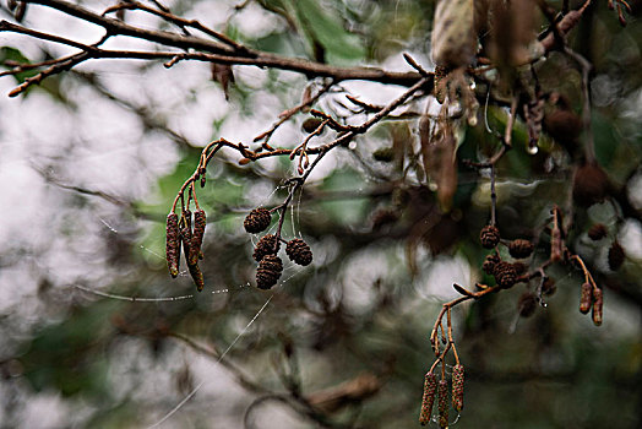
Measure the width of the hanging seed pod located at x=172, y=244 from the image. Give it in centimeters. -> The width of the hanging seed pod located at x=172, y=244 is 0.5 cm.
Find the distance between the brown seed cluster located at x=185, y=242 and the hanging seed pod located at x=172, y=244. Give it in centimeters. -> Between the brown seed cluster located at x=185, y=242 and the hanging seed pod located at x=172, y=244, the distance is 1.6 cm.
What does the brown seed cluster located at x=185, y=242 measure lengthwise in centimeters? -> The actual length of the brown seed cluster located at x=185, y=242 is close to 3.5 cm.
